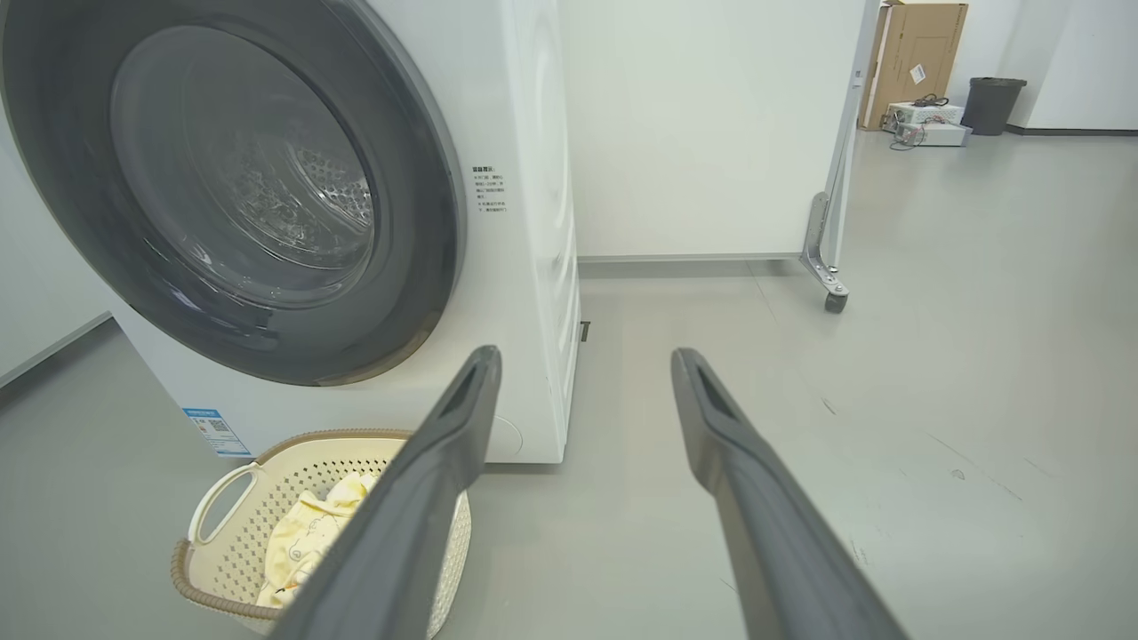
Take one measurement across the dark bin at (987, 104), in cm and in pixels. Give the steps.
True span ≈ 24.1 cm
Opposite edges: (967, 100), (1012, 110)
Apparent span = √((1012 - 967)² + (110 - 100)²) = 46 px
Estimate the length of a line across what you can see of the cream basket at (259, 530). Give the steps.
True span ≈ 21.8 cm
Opposite edges: (205, 607), (331, 431)
Apparent span = √((331 - 205)² + (607 - 431)²) = 216 px
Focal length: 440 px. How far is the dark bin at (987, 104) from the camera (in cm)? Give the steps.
Depth = focal length × true span / apparent span = 440 × 24.1 / 46 = 230.5 cm
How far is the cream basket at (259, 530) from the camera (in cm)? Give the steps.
Depth = focal length × true span / apparent span = 440 × 21.8 / 216 = 44.4 cm
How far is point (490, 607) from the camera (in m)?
0.503
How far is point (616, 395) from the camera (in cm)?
79.5
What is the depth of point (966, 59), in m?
2.527
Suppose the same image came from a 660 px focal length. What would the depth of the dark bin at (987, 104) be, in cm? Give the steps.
Depth = focal length × true span / apparent span = 660 × 24.1 / 46 = 345.8 cm
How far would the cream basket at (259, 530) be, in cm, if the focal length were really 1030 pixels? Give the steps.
Depth = focal length × true span / apparent span = 1030 × 21.8 / 216 = 104.0 cm
